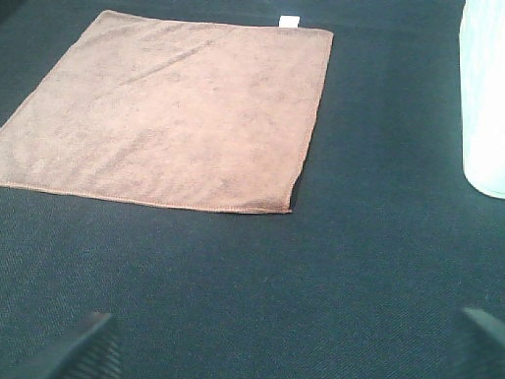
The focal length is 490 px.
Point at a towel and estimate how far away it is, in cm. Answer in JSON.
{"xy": [169, 113], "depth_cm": 55.5}
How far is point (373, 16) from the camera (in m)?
0.686
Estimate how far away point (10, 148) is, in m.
0.521
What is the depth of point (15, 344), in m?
0.383
